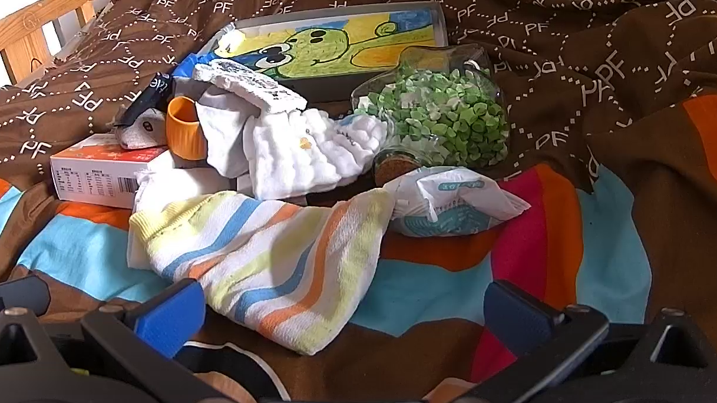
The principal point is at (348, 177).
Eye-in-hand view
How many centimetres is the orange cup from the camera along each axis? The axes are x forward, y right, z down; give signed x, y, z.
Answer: [33.7, -12.8, -4.0]
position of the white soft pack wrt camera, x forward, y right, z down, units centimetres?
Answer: [25.6, 6.4, 1.7]
